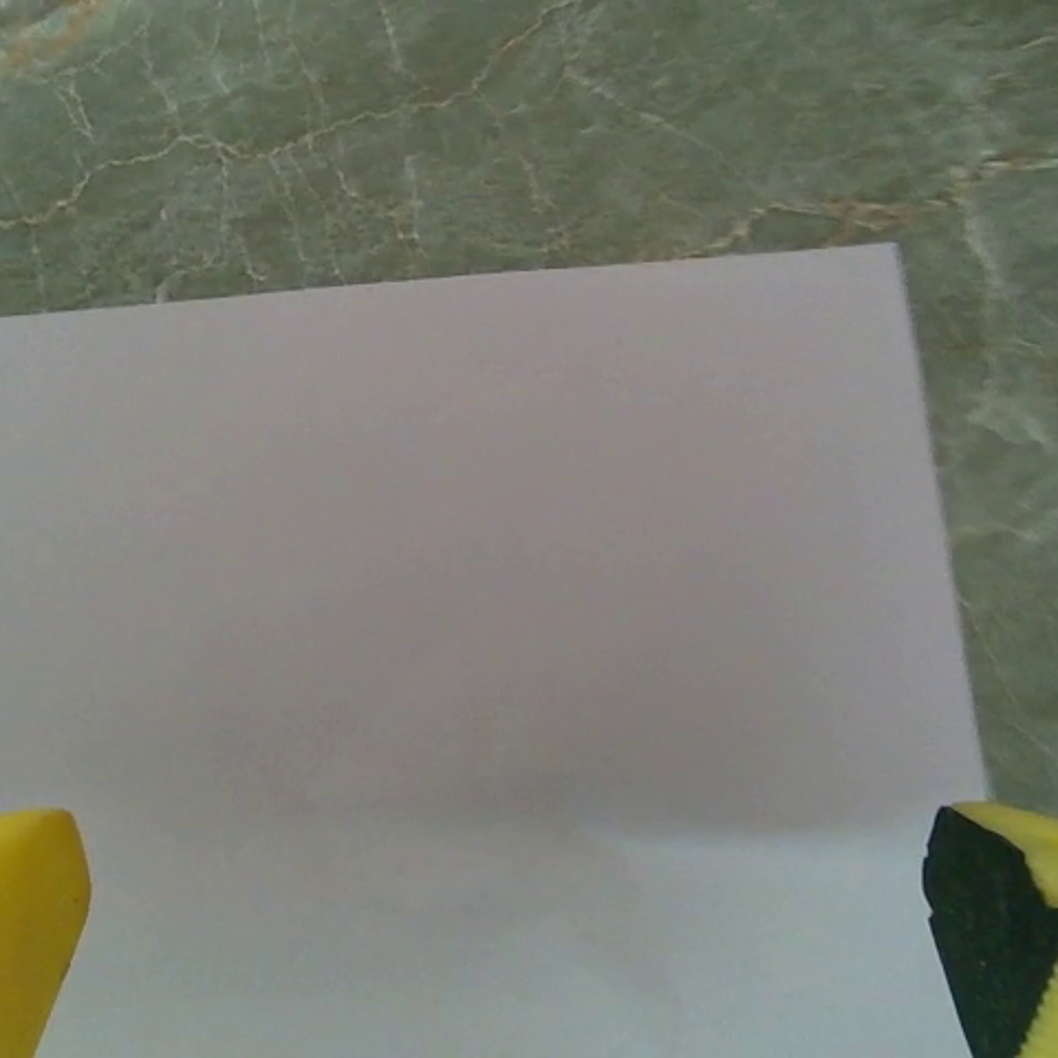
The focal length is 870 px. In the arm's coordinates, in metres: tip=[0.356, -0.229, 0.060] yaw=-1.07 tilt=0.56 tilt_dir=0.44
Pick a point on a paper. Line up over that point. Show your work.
Paper: pixel (384, 574)
Where the gripper would land: (486, 776)
Error right in the image ≈ -0.017 m
Error up in the image ≈ 0.033 m
Image right, in the arm's axes = (cos(yaw), sin(yaw)) = (cos(-1.07), sin(-1.07)) = (0.480, -0.877)
Image up, in the arm's axes = (-sin(yaw), cos(yaw)) = (0.877, 0.480)
Move = error right × image right + error up × image up = -0.017 × (0.480, -0.877) + 0.033 × (0.877, 0.480) = (0.021, 0.031) m
New position = tip + move = (0.356, -0.229) + (0.021, 0.031) = (0.377, -0.198) m
Distance to move = √(0.021² + 0.031²) = 0.037 m
Already lined up (within 0.02 m)? 0.037 ≥ 0.02, so no
